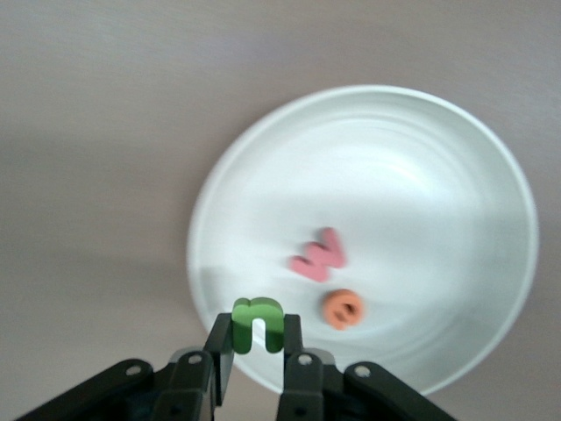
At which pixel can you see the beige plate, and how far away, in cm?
(421, 175), 20.3 cm

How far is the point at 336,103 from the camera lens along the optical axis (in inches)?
7.08

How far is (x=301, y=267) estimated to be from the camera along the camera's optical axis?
215mm

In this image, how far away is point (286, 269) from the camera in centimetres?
21.8

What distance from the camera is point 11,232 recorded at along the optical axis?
0.217m

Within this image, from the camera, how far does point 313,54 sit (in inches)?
7.55

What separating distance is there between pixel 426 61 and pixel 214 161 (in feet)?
0.447

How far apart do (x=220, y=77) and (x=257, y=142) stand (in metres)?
0.046

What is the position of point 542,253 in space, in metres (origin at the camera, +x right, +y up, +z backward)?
(0.170, -0.028, -0.220)

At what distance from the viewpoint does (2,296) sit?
228mm

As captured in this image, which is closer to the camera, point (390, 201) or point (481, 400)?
point (390, 201)

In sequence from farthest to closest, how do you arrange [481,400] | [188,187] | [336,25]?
[481,400] > [188,187] > [336,25]

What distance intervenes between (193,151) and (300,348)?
0.132 m

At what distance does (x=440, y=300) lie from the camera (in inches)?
8.73

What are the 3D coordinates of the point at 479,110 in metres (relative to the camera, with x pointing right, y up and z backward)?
(0.117, 0.060, -0.199)

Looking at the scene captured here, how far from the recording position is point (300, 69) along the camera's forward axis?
0.194m

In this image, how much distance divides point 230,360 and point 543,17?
0.246m

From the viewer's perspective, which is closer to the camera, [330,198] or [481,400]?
[330,198]
